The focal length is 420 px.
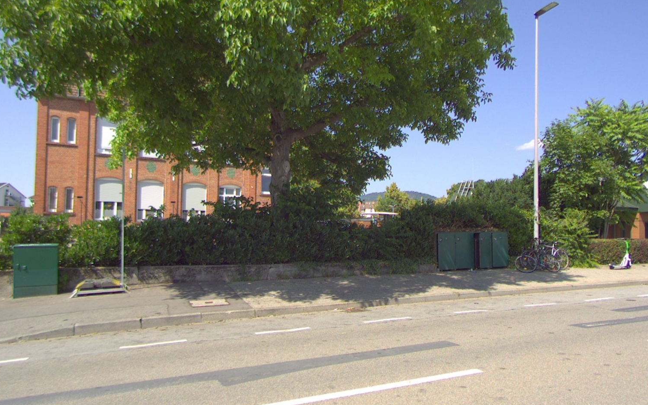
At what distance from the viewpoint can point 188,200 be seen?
30216mm

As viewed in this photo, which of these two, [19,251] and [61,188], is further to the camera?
[61,188]

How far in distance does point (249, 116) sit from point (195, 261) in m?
4.14

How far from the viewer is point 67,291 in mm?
9125

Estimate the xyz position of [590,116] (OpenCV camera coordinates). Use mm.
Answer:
(12274, -3796, 20005)

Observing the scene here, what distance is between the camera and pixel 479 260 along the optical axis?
14469 mm

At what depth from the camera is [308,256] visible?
11.8 meters

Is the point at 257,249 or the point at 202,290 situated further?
the point at 257,249

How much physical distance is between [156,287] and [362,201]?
241 inches

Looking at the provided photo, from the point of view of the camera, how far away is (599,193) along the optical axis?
18.6m

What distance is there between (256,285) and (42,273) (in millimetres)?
4558

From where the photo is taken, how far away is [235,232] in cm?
1128

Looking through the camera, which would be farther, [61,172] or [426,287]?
[61,172]

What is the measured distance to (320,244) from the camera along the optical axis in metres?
12.0

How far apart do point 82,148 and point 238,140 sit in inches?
801

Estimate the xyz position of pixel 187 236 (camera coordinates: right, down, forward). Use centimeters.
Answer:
(-346, 84, 1060)

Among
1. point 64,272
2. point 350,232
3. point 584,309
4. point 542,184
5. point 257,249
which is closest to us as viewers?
point 584,309

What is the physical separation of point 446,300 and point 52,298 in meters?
8.39

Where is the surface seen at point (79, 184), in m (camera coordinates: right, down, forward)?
(-15.81, -1.11, 27.07)

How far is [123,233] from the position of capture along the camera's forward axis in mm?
9834

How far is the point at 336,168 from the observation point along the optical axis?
55.5 ft

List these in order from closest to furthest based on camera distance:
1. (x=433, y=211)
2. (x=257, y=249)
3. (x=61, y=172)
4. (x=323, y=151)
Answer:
(x=257, y=249), (x=433, y=211), (x=323, y=151), (x=61, y=172)

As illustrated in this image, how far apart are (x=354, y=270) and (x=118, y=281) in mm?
6266
